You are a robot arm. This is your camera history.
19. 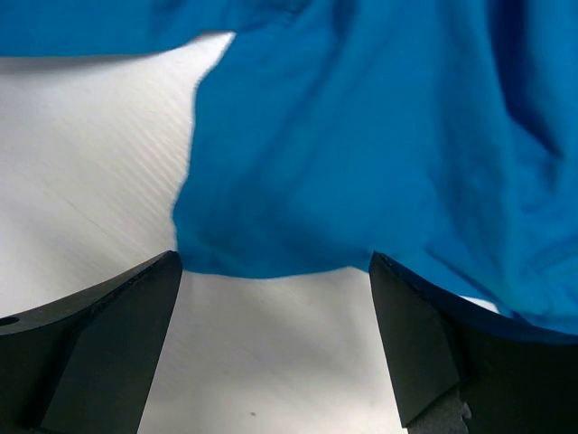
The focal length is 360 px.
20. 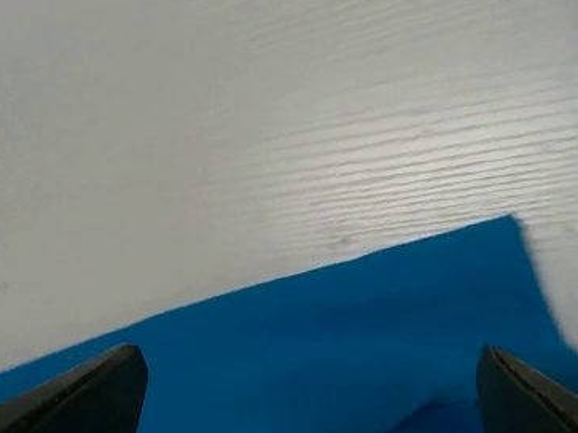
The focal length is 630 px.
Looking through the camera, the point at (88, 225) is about 0.317 metres away.
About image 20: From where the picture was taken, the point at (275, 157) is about 0.281 metres away.
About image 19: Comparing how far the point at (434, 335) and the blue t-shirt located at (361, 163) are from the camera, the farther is the blue t-shirt located at (361, 163).
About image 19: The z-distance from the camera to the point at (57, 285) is 0.169 metres.
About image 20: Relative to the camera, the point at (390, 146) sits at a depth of 0.261 metres.
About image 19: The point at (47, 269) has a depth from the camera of 0.167 metres.
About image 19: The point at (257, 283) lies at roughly 0.173 metres from the camera.
